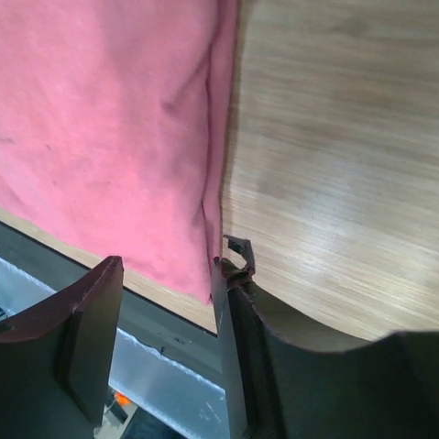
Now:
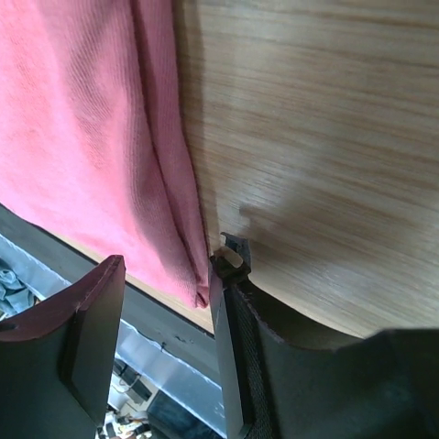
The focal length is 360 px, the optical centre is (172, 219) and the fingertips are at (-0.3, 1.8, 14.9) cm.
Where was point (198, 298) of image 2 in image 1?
[210, 299]
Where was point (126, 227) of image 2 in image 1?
[165, 246]
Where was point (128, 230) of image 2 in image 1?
[166, 248]
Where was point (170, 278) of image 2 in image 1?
[194, 281]
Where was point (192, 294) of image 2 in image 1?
[208, 294]
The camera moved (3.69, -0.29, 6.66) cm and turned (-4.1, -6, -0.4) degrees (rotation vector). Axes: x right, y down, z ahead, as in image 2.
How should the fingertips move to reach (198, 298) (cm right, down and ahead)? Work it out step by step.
Match in image 1: (210, 299)
Lens distortion: small
Without the rotation = (210, 299) rotated by (4.1, 6, 0.4) degrees = (247, 274)
Shift in x = 247 − 198 = 49 px
Pixels from centre = 247 − 172 = 75 px
Depth = (focal length × move right − pixels from centre × move ahead) ÷ shift = (360 × 3.69 − 75 × 6.66) ÷ 49 = (1328.4 − 499.5) ÷ 49 = 828.9 ÷ 49 = 16.9 cm
Right of the camera = (x − centre x) × depth ÷ focal length = (198 − 172) × 16.9 ÷ 360 = 1.2 cm
Down from the camera = (y − centre y) × depth ÷ focal length = (298 − 219) × 16.9 ÷ 360 = 3.7 cm
Offset = (right, down, depth) − fingertips = (1.2, 3.7, 16.9) − (-0.3, 1.8, 14.9) = (1.5, 1.9, 2.0) cm
Between the fingers? no
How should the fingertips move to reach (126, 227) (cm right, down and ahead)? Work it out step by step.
Match in image 1: (165, 246)
Lens distortion: small
Without the rotation = (165, 246) rotated by (4.1, 6, 0.4) degrees = (203, 220)
Shift in x = 203 − 126 = 77 px
Pixels from centre = 203 − 172 = 31 px
Depth = (focal length × move right − pixels from centre × move ahead) ÷ shift = (360 × 3.69 − 31 × 6.66) ÷ 77 = (1328.4 − 206.46) ÷ 77 = 1121.94 ÷ 77 = 14.6 cm
Right of the camera = (x − centre x) × depth ÷ focal length = (126 − 172) × 14.6 ÷ 360 = -1.9 cm
Down from the camera = (y − centre y) × depth ÷ focal length = (227 − 219) × 14.6 ÷ 360 = 0.3 cm
Offset = (right, down, depth) − fingertips = (-1.9, 0.3, 14.6) − (-0.3, 1.8, 14.9) = (-1.6, -1.5, -0.3) cm
Between the fingers? maybe
